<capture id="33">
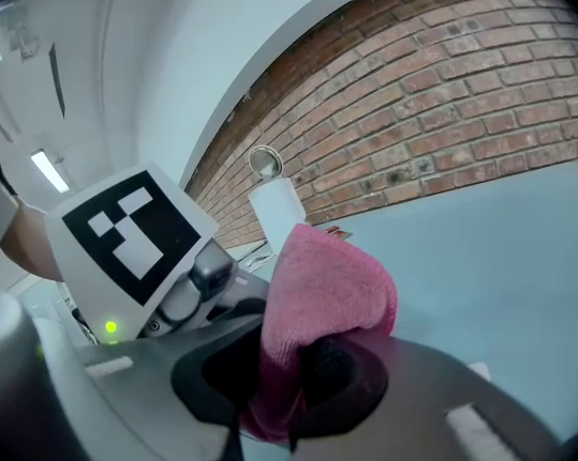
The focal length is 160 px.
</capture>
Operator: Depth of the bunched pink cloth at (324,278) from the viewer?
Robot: ~9.0 cm
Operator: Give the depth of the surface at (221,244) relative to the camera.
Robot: ~135.9 cm
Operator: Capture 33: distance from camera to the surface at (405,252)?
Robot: ~22.2 cm
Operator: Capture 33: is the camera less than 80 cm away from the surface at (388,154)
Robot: yes
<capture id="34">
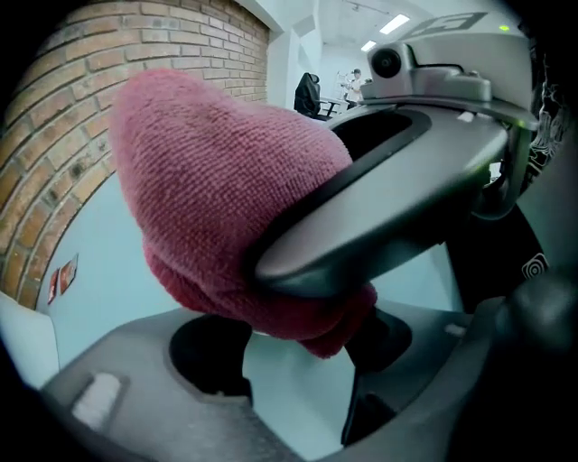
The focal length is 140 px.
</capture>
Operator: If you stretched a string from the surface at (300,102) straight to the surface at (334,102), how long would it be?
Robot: ~49.5 cm
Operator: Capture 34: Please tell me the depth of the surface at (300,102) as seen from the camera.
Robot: ~161.6 cm
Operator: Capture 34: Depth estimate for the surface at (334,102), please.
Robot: ~146.8 cm
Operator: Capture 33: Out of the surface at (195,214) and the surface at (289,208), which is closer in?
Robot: the surface at (195,214)
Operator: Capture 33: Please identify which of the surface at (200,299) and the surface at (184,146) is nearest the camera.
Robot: the surface at (200,299)
